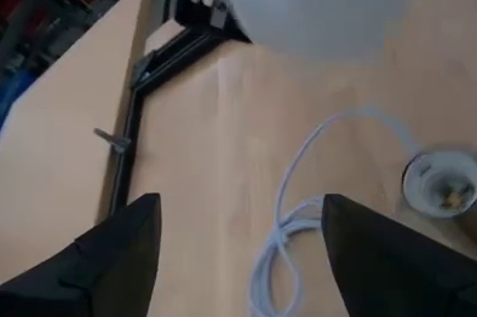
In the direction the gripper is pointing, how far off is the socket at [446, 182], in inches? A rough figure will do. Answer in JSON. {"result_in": 6}
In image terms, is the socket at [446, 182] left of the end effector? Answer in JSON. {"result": false}
